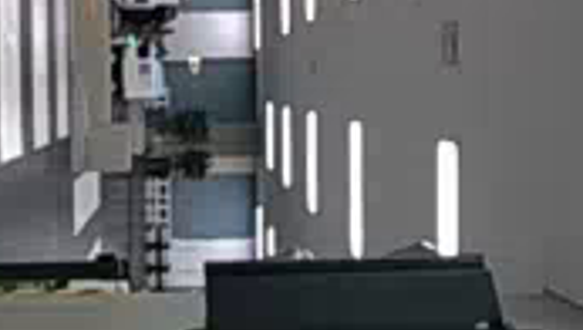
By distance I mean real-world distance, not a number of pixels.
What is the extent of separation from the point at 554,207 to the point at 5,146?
2.965 metres

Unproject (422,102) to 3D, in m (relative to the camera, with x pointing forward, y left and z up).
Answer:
(5.221, -0.868, 0.437)

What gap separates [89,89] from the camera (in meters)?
7.327

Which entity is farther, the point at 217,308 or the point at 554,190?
the point at 554,190

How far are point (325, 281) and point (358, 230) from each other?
5.100 m

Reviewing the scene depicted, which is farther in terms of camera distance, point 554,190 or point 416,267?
point 554,190

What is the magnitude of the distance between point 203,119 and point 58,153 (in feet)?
21.645

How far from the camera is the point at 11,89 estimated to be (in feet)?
14.363

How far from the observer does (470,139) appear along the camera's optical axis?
445.1 cm

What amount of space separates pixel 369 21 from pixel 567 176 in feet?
11.566

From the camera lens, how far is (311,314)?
6.152ft

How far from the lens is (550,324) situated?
10.093 feet

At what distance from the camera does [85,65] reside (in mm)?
7276

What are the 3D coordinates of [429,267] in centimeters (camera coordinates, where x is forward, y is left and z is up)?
(195.3, -33.2, -25.3)

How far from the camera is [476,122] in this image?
4331mm

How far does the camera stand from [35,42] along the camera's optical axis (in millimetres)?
5068

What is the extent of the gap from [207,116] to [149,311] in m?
9.807

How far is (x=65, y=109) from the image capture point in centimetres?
644.9

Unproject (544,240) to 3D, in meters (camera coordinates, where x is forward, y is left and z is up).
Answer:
(3.595, -1.108, -0.330)

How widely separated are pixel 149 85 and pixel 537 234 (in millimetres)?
6926
